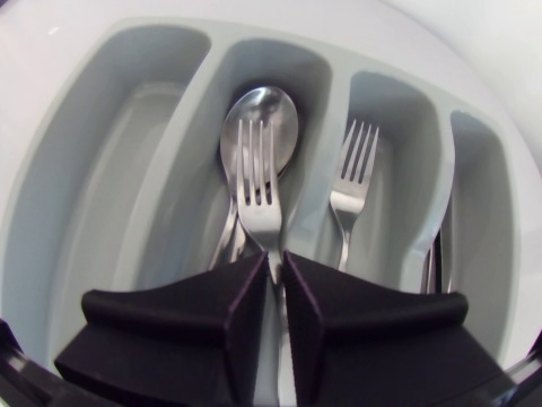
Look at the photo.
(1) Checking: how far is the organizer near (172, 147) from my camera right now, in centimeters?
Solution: Maybe 9.9 centimeters.
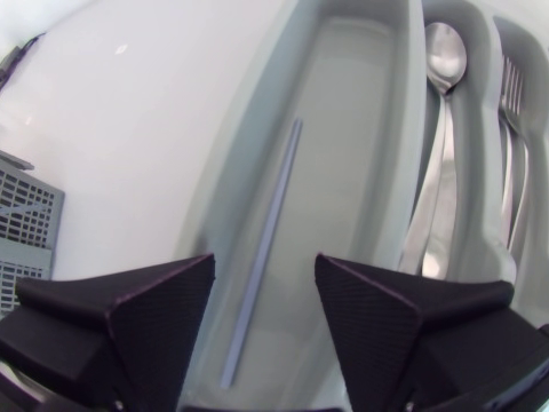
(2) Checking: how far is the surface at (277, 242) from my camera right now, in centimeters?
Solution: Maybe 15.2 centimeters.
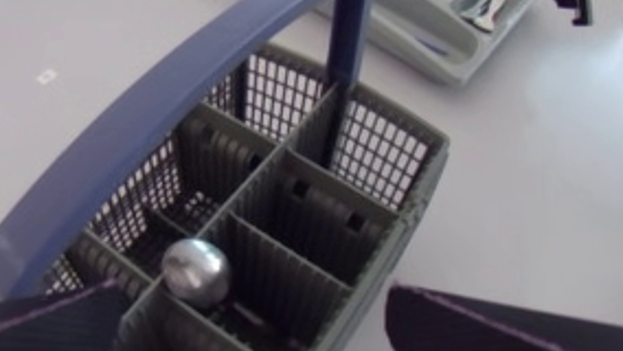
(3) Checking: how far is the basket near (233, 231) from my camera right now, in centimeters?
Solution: Maybe 24.4 centimeters.
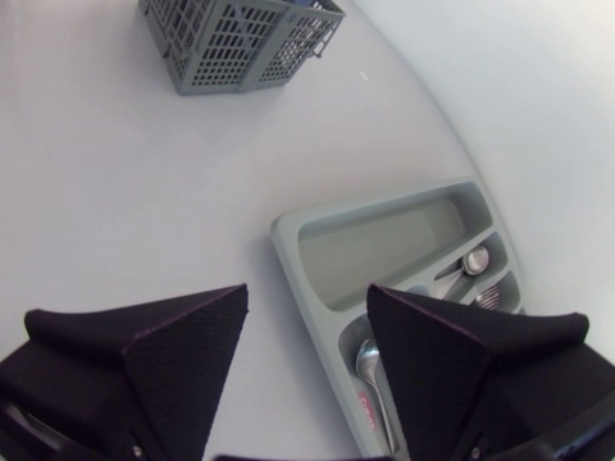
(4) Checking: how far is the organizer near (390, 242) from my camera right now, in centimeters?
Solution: Maybe 31.5 centimeters.
